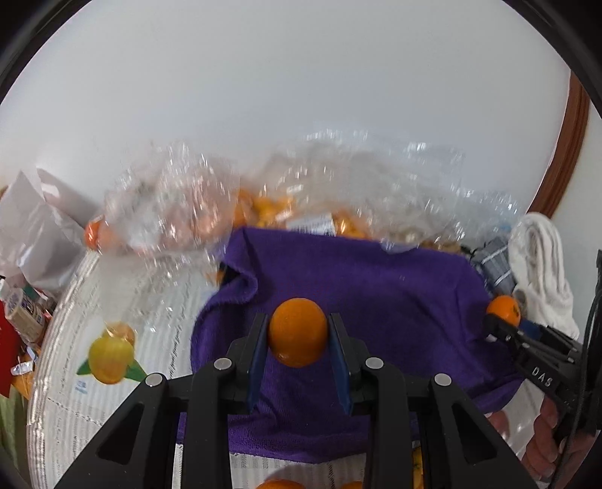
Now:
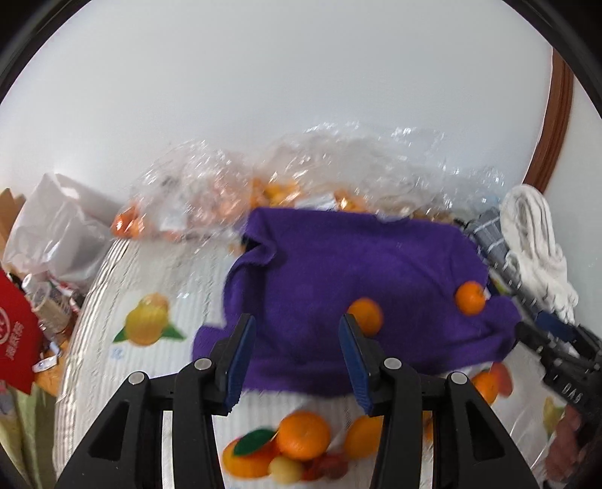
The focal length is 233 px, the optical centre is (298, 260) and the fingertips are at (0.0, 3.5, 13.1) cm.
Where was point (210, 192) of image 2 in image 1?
[188, 205]
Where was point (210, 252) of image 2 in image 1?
[183, 279]
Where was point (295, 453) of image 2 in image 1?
out of view
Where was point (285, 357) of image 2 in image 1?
[266, 417]
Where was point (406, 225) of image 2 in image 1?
[412, 255]
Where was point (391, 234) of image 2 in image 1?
[394, 265]
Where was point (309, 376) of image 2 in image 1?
[292, 442]
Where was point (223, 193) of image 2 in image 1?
[203, 207]
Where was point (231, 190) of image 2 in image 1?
[212, 203]
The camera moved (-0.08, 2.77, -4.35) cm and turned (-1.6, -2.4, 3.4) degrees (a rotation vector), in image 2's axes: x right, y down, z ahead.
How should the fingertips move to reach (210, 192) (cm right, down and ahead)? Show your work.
Match in image 1: (188, 205)
Lens distortion: too large to triangulate
Depth ≈ 27.0 cm
Right of the camera ≈ -11.1 cm
Down from the camera ≈ -8.6 cm
From the fingertips = (right, down, depth) − fingertips = (-11.1, -8.6, 27.0) − (0.0, 3.5, 13.1) = (-11.1, -12.1, 13.9) cm
Is that point where the fingertips would close? no
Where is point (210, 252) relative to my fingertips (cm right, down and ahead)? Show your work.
Match in image 1: (183, 279)
Lens distortion: small
Corrected for the turn = (183, 279) rotated by (1.6, 2.4, -3.4) degrees = (196, 279)
Shift in y = 279 − 252 = 27 px
Pixels from centre = 279 − 260 = 19 px
Depth = (focal length × move down − pixels from centre × move ahead) ÷ shift = (233 × 2.77 − 19 × (-4.35)) ÷ 27 = (645.41 − (-82.65)) ÷ 27 = 728.06 ÷ 27 = 27.0 cm
Right of the camera ≈ -10.8 cm
Down from the camera ≈ -1.0 cm
From the fingertips = (right, down, depth) − fingertips = (-10.8, -1.0, 27.0) − (0.0, 3.5, 13.1) = (-10.8, -4.5, 13.9) cm
Is that point where the fingertips would close? no
